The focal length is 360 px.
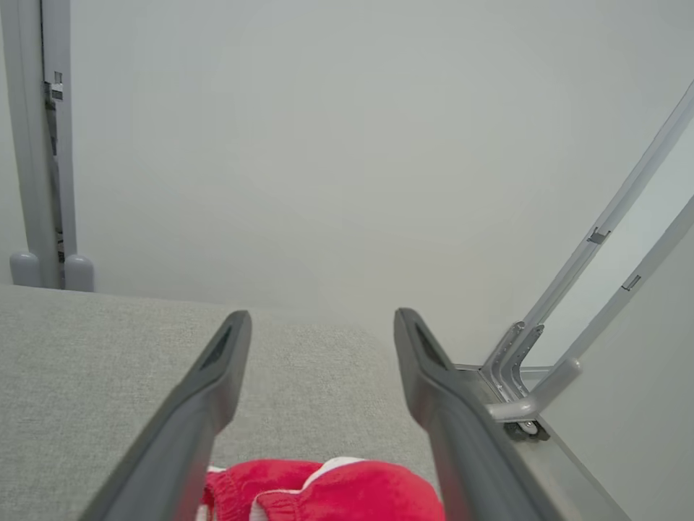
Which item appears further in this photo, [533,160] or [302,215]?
[533,160]

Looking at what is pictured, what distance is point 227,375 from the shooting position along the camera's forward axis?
78 mm

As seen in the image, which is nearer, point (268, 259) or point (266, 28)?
point (266, 28)

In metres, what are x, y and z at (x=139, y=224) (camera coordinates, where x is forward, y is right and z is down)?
(0.547, -0.332, -0.058)

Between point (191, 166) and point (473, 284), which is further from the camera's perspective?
point (473, 284)

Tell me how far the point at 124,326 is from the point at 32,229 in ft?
1.23

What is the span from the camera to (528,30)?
572 millimetres

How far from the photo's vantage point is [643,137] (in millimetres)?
728

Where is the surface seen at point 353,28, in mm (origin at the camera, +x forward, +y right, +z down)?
(506, 7, -313)

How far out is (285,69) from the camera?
50.6cm

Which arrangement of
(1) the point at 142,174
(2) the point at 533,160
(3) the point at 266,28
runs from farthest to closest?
1. (2) the point at 533,160
2. (1) the point at 142,174
3. (3) the point at 266,28

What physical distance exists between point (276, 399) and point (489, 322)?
739 mm

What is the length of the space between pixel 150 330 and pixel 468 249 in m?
0.63

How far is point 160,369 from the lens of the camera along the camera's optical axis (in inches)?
9.83

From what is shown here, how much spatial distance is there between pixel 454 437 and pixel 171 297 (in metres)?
0.65

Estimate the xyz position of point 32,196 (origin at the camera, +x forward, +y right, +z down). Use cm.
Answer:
(47.6, -45.0, -9.3)

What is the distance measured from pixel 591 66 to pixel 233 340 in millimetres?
765

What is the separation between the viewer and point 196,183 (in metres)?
0.54

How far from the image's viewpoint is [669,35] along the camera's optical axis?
24.92 inches

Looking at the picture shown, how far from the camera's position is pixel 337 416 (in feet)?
0.90

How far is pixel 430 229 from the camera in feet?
2.31

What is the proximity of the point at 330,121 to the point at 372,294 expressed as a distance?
347mm

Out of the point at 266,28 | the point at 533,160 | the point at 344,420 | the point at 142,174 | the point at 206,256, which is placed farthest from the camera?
the point at 533,160
